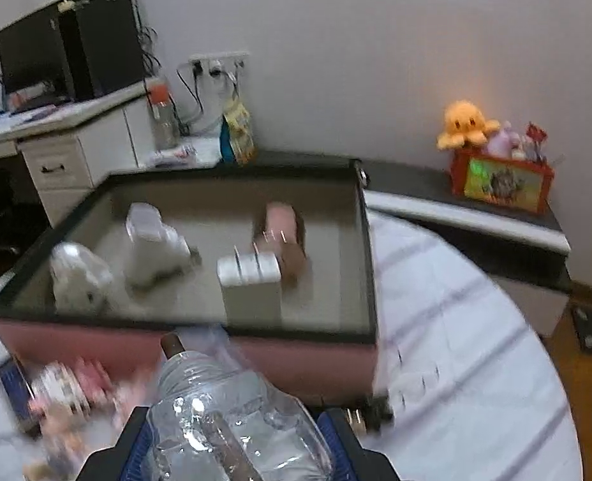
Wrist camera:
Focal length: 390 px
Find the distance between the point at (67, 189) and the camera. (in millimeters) Close to 1176 millimeters.
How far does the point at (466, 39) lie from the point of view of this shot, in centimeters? That's 109.5 centimeters.
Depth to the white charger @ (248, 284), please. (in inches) It's about 9.7 inches away.
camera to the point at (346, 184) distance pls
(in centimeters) It's roughly 40.0 centimeters from the lens.
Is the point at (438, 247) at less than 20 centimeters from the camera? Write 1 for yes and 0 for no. 0
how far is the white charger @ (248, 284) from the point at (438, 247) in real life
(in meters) That's roughly 0.208 meters.
